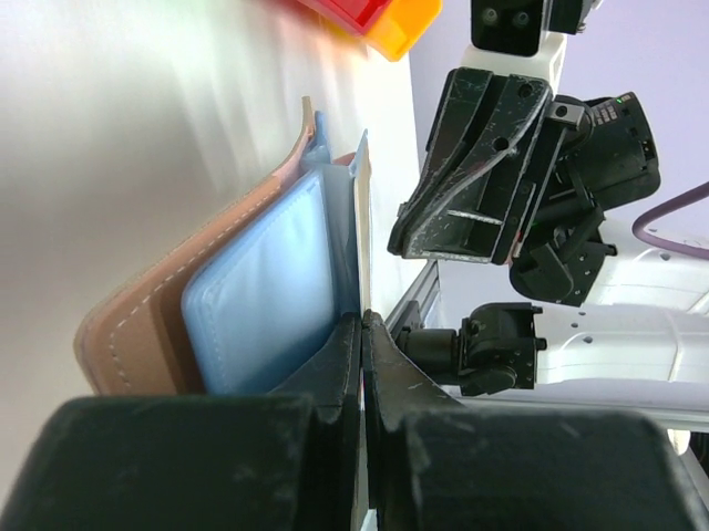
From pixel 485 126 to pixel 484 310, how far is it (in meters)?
0.276

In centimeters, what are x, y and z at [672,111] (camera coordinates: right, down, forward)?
(45.0, -22.3, 61.5)

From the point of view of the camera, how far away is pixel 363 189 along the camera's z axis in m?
0.137

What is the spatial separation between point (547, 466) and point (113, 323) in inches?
2.41

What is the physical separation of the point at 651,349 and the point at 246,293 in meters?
0.423

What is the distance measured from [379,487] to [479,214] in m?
0.192

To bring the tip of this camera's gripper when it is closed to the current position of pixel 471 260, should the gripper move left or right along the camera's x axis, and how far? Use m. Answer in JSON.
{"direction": "right", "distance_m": 0.060}

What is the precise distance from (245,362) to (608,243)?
13.00 inches

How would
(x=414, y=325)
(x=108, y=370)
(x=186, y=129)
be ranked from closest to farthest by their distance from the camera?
(x=108, y=370) < (x=186, y=129) < (x=414, y=325)

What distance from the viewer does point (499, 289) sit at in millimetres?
773

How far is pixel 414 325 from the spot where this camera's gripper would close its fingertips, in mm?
420

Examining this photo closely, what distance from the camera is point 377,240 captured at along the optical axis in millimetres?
454

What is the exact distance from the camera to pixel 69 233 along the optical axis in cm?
13.8

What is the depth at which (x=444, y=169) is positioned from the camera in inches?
8.46

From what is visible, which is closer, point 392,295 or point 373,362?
point 373,362

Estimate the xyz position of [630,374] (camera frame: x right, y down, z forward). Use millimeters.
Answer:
(255, 102, 403)

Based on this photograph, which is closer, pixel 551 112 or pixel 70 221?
pixel 70 221

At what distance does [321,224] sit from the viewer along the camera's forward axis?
121mm

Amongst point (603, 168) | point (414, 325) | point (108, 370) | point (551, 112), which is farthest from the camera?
point (414, 325)

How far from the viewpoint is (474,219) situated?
0.235 metres

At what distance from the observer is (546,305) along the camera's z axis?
17.65 inches

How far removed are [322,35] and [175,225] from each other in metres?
0.232

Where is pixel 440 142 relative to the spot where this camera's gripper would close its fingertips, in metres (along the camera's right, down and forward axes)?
(0.041, -0.084, 0.076)

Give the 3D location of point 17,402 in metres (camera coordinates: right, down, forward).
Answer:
(-0.098, 0.039, 0.122)

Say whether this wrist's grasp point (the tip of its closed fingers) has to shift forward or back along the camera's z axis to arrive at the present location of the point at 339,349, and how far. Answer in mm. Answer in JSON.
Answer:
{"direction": "back", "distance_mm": 43}

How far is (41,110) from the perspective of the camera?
0.131m

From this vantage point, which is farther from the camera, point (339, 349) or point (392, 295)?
point (392, 295)
